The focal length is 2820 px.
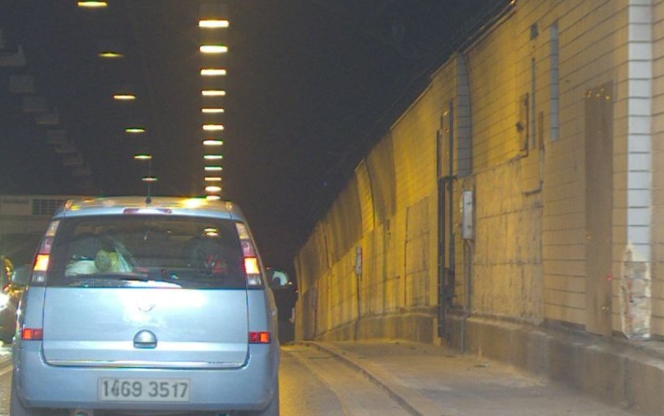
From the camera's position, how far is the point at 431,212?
43.4m

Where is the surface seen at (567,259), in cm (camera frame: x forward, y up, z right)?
(2584, -46, 214)

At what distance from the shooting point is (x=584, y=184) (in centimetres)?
2433

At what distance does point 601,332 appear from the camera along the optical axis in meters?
23.3

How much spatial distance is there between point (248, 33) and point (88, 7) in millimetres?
2763

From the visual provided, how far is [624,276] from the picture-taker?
21789 millimetres

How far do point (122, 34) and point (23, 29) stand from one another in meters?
4.01

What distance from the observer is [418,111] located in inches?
1847

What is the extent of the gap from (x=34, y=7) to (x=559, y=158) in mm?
20913

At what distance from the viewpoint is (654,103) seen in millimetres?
20297

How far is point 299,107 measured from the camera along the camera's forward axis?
5854 cm

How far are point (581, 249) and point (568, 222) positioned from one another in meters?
1.32

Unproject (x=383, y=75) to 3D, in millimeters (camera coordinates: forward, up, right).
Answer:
(46545, 2160, 834)

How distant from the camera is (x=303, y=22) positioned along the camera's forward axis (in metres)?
44.3

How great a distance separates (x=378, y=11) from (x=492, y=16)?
535 cm

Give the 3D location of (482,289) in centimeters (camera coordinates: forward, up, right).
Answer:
(3416, -98, 181)

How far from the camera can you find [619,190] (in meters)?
22.0

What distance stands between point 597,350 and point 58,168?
179 ft
